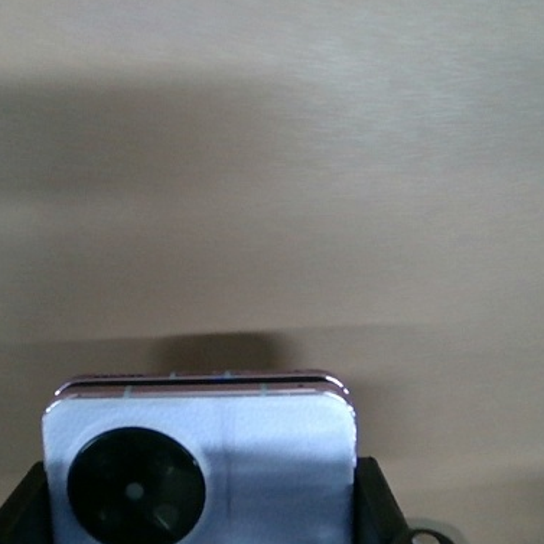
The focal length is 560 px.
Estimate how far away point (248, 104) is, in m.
0.148
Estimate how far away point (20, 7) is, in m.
0.139
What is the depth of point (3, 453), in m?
0.173
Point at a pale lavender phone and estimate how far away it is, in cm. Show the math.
Position in the image: (198, 481)
Edges: (52, 498), (351, 492)
Size in the image = sqrt((351 - 52)^2 + (498 - 492)^2) = 299 px
True size ≈ 6.9 cm
Depth = focal length * true size / size in the image = 560 * 6.9 / 299 = 12.9 cm
